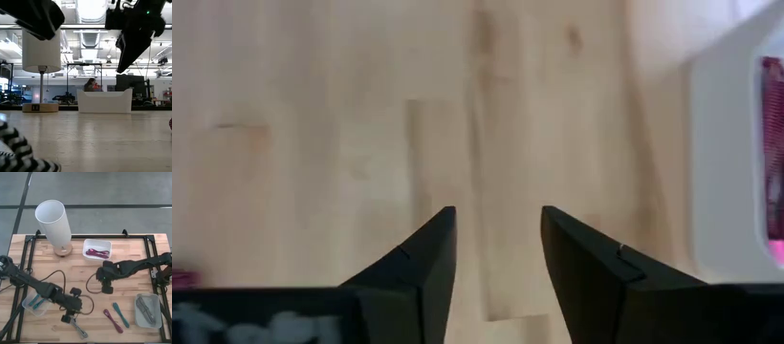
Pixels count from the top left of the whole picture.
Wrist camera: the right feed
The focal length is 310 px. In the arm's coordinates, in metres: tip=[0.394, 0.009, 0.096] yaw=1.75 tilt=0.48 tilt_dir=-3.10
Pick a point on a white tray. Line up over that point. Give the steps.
White tray: pixel (726, 143)
Where the gripper would land: (479, 216)
Offset right in the image ≈ 0.161 m
Offset up in the image ≈ 0.048 m
Image right, in the arm's axes = (cos(yaw), sin(yaw)) = (cos(1.75), sin(1.75)) = (-0.178, 0.984)
Image up, in the arm's axes = (-sin(yaw), cos(yaw)) = (-0.984, -0.178)
Move = offset right × image right + offset up × image up = 0.161 × (-0.178, 0.984) + 0.048 × (-0.984, -0.178) = (-0.076, 0.150) m
Goal = tip + move = (0.394, 0.009) + (-0.076, 0.150) = (0.318, 0.159) m
Distance to move = √((-0.076)² + 0.150²) = 0.168 m
Already lined up (within 0.02 m)? 0.168 ≥ 0.02, so no
